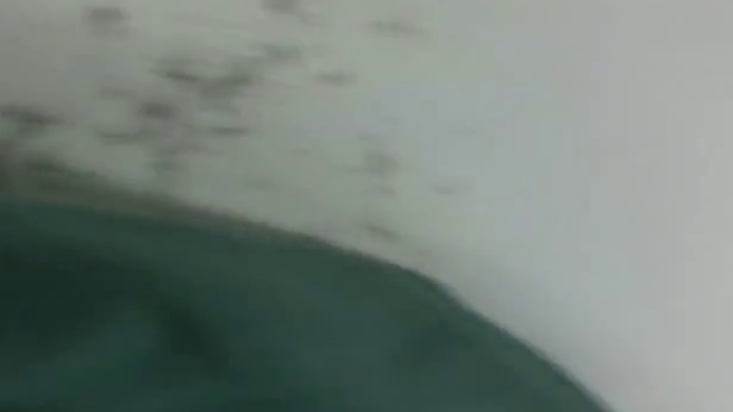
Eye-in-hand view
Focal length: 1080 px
| the point at <382, 183> camera depth | 22 centimetres |
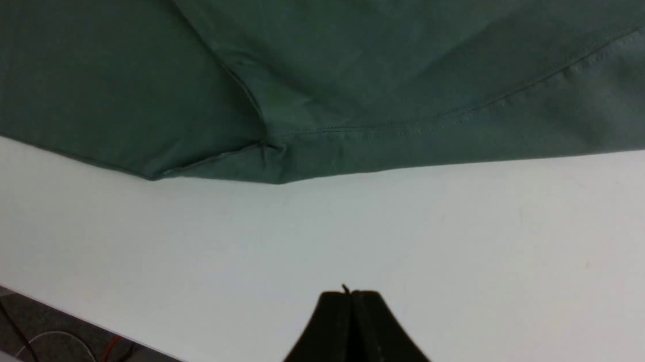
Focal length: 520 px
| the point at <42, 325> camera depth | 132 centimetres |
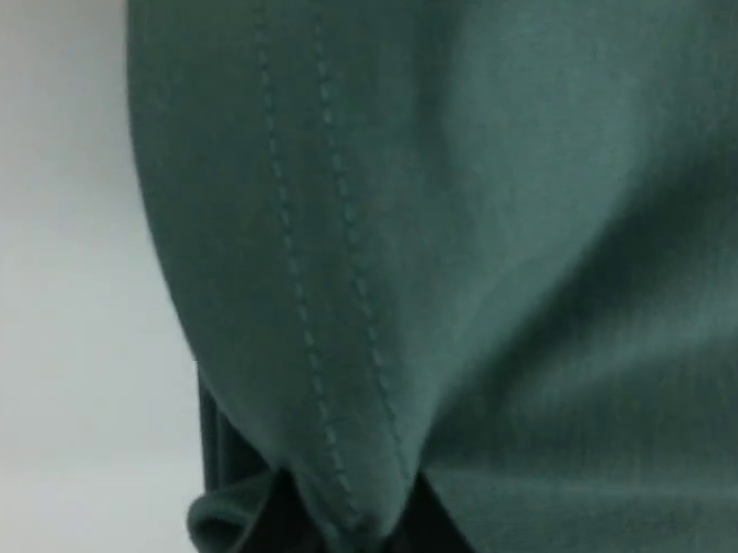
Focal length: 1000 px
| the point at <694, 109> camera depth | 14 centimetres |
